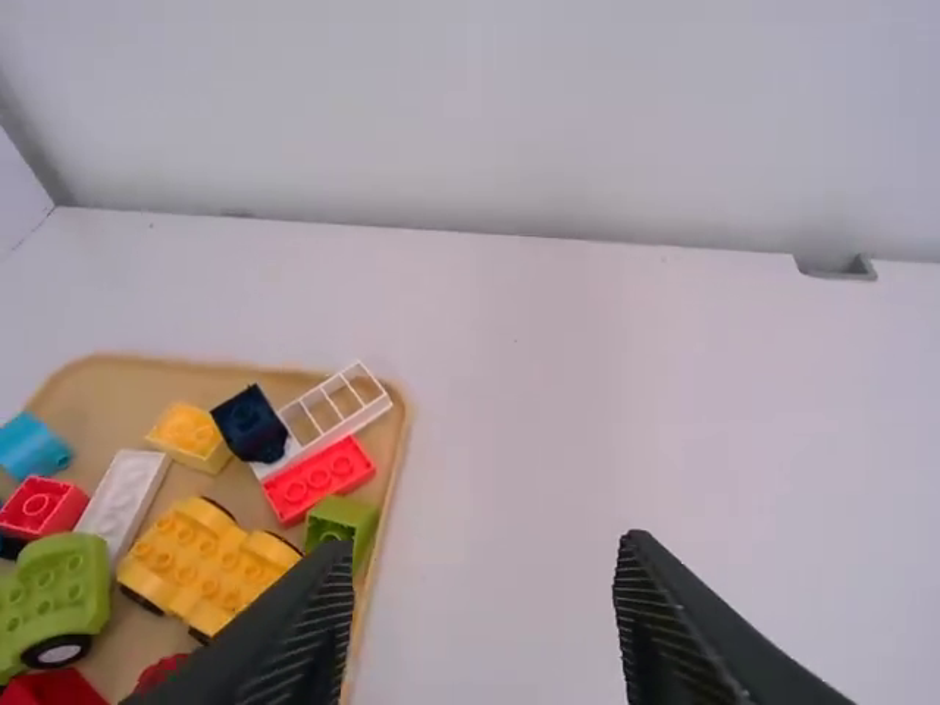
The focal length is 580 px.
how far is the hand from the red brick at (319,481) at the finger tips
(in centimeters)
28.0cm
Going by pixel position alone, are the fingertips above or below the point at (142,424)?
below
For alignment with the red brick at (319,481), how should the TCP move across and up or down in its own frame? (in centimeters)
left by 10.1cm, down by 15.1cm
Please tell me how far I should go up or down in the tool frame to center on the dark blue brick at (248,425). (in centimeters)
down by 11.0cm
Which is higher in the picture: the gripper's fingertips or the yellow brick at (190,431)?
the yellow brick at (190,431)
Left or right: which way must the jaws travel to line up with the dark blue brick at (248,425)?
left
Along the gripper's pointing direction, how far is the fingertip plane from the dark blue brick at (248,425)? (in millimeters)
214mm
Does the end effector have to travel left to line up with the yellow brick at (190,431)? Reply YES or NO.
YES
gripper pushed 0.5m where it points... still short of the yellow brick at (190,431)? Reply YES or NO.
NO
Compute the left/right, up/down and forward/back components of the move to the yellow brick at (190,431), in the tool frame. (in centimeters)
left by 18.9cm, down by 13.2cm, forward by 24.0cm
